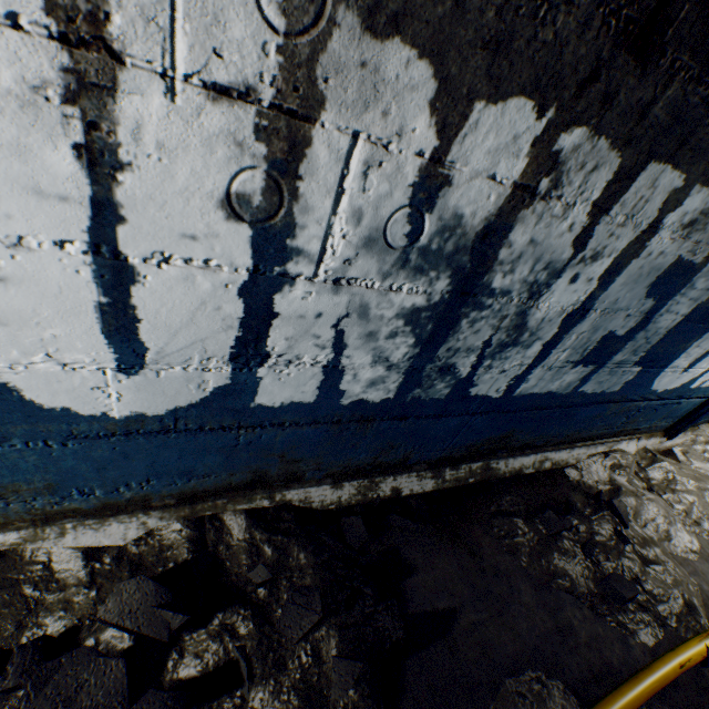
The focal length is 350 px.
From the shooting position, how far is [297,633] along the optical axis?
4.11 feet

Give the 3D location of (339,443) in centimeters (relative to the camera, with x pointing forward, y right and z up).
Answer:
(154, -7, -39)

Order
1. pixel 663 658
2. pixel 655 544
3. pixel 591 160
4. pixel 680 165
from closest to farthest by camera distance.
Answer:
1. pixel 591 160
2. pixel 680 165
3. pixel 663 658
4. pixel 655 544

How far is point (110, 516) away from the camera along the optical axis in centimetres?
135

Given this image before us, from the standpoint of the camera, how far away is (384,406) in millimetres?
1446

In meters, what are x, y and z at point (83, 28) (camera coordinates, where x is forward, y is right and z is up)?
(0.51, -0.39, 0.47)

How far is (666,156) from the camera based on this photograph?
3.29ft

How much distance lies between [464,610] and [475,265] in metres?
1.57

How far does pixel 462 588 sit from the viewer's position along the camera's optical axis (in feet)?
5.60

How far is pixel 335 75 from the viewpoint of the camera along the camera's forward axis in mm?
641

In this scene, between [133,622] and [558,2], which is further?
[133,622]

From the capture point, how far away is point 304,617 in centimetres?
129

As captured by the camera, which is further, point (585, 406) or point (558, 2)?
point (585, 406)

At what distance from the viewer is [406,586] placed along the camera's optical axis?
5.36 feet

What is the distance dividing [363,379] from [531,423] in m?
1.29

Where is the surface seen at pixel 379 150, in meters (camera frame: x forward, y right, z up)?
(0.75, 0.05, 0.43)

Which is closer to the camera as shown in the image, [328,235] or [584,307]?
[328,235]

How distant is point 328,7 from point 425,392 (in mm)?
1201

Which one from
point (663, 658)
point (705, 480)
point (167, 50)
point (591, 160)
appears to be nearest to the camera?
point (167, 50)

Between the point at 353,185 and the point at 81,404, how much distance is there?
3.04 ft

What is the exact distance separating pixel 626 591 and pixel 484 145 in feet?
7.41

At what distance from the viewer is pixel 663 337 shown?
1.80 metres

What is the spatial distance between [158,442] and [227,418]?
234mm
